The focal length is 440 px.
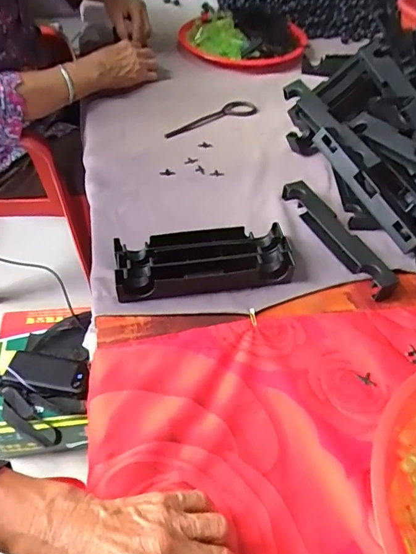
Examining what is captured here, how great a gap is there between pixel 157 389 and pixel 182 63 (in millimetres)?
704

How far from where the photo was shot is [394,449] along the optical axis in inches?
13.64

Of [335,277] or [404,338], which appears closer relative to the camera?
[404,338]

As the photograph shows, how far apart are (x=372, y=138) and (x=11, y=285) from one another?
38.39 inches

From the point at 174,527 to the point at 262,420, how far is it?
139 millimetres

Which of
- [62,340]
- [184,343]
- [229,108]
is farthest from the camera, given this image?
[62,340]

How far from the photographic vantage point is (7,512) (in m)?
0.294

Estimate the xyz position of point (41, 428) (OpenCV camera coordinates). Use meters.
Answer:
(-0.314, 0.284, 0.830)

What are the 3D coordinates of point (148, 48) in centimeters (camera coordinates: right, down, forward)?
(-11.3, -43.1, 83.2)

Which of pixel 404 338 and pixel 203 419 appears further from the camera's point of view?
pixel 404 338

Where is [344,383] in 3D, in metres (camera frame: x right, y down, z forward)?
(0.133, 0.104, 0.430)

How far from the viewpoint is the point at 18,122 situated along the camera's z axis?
2.319 ft

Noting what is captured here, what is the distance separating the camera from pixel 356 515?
1.164ft

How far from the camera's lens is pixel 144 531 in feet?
0.934

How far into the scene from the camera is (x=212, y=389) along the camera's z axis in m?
0.417

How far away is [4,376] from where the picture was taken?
0.878 meters

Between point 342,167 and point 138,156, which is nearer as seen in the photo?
point 342,167

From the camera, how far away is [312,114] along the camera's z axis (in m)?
0.635

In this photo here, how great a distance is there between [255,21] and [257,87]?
209 mm

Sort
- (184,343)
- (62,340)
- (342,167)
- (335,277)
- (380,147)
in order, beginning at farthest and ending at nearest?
(62,340)
(380,147)
(342,167)
(335,277)
(184,343)

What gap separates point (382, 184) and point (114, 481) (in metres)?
0.465

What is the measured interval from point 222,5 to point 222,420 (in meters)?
1.030

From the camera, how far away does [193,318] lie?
0.474 m
